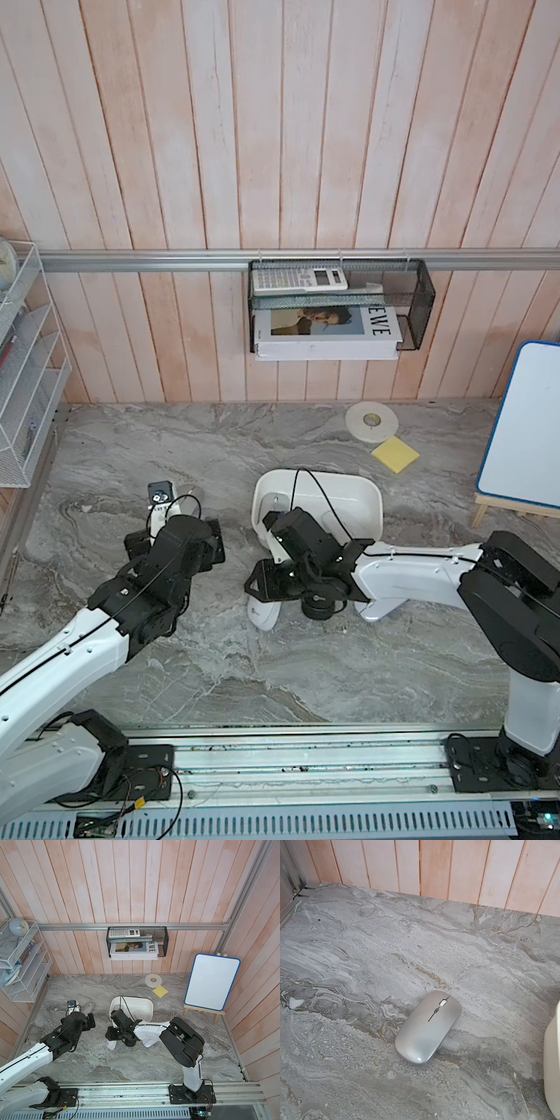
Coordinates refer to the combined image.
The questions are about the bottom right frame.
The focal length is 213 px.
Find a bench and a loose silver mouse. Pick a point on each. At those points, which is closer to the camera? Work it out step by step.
Bench: pixel (345, 971), depth ≈ 34.5 cm
Loose silver mouse: pixel (428, 1028), depth ≈ 27.2 cm
Compare the depths: 27.2 < 34.5
Closer: loose silver mouse
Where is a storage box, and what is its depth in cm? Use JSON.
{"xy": [550, 1063], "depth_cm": 24.2}
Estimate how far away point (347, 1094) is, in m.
0.25
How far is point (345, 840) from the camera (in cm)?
43.7
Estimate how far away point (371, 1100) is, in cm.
24.6
